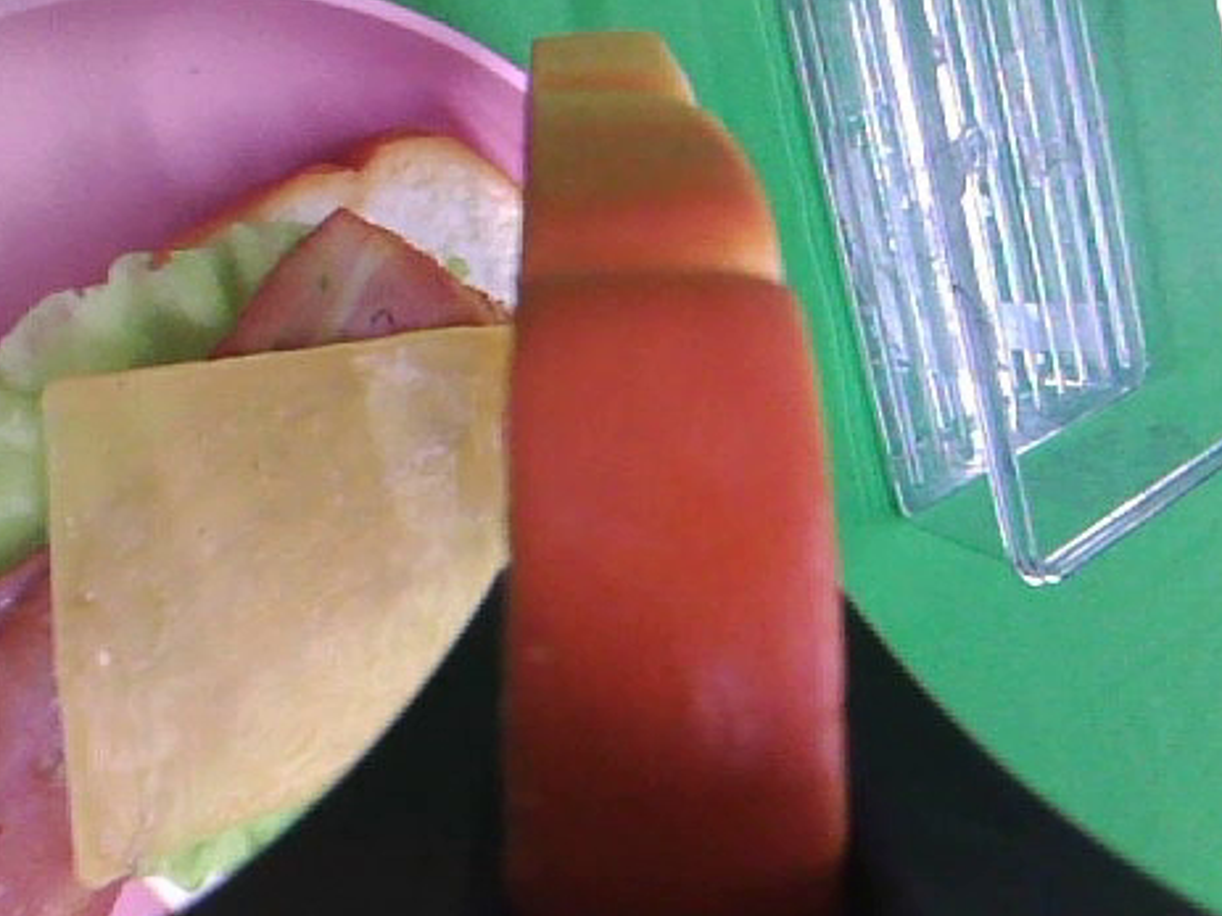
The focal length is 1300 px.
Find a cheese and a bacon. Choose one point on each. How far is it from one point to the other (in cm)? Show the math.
Cheese: pixel (281, 521), depth ≈ 22.6 cm
Bacon: pixel (352, 283), depth ≈ 23.4 cm
Difference across the image ≈ 4.3 cm
Depth difference = 23.4 - 22.6 = 0.8 cm
Distance = sqrt(difference across the image^2 + depth difference^2) = sqrt(4.3^2 + 0.8^2) = 4.4 cm
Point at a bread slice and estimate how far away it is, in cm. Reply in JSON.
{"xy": [423, 186], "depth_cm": 25.2}
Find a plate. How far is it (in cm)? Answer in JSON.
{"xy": [46, 130], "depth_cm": 22.5}
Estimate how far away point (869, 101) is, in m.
0.349
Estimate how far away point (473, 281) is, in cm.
25.6
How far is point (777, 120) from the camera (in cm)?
33.6
